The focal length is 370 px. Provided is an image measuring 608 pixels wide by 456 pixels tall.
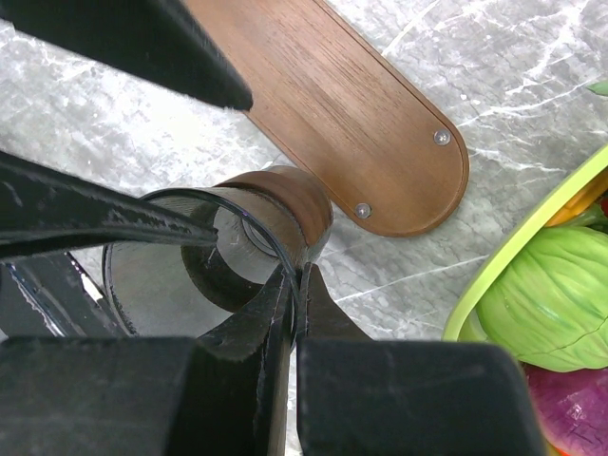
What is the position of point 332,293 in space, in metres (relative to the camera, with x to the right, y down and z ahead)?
(0.019, 0.058, 0.325)

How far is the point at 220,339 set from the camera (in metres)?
0.074

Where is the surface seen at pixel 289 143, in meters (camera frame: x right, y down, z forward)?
(-0.017, -0.064, 0.292)

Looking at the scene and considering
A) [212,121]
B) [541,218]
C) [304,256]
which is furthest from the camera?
[212,121]

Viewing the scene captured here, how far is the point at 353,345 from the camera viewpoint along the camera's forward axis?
3.4cm

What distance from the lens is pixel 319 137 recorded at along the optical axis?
0.287 m

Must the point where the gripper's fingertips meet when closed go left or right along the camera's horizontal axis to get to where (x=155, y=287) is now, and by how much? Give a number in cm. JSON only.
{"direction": "left", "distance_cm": 6.4}

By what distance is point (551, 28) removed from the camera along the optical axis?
273 mm

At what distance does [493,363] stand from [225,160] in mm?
319

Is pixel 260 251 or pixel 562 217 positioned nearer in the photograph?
pixel 260 251

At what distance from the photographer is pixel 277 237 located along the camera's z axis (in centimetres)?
13.3

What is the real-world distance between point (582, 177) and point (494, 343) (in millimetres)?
119

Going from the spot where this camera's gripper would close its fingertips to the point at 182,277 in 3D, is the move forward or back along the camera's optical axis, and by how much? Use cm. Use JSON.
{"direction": "forward", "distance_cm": 3.1}

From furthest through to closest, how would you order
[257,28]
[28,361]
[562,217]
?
[257,28] > [562,217] > [28,361]

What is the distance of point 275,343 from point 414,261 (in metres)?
0.252

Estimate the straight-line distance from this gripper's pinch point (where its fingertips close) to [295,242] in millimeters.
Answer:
12

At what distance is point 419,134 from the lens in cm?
27.3

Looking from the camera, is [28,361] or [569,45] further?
[569,45]

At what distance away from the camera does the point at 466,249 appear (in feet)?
0.987

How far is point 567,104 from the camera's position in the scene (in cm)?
27.6

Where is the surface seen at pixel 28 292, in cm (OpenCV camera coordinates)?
(-28.9, 6.8, 37.9)

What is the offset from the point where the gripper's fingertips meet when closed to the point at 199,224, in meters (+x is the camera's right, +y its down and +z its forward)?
(-0.029, -0.019, -0.035)

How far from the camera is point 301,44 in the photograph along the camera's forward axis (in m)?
0.282

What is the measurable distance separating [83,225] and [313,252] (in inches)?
4.61

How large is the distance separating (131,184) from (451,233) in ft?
0.952

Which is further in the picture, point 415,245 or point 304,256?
point 415,245

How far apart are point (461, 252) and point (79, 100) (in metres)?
0.372
